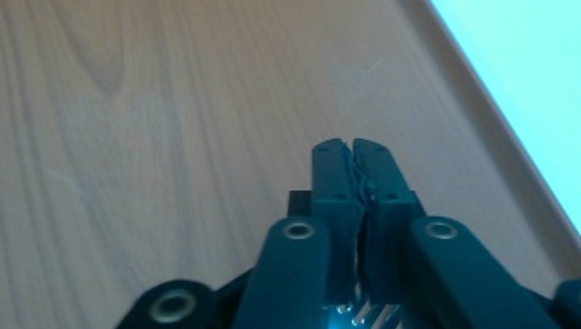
Looking through the camera, the metal fork at pixel (370,321) is about 8.9 centimeters away.
Seen from the camera, the surface at (236,156) lies at a depth of 16.0 centimeters.
The camera sees the surface at (536,26) at a depth of 18.5 centimeters.
As far as I can tell, the surface at (493,47) is 18.1 centimeters from the camera.
From the viewpoint of this photo, the surface at (30,35) is 18.0 centimeters away.
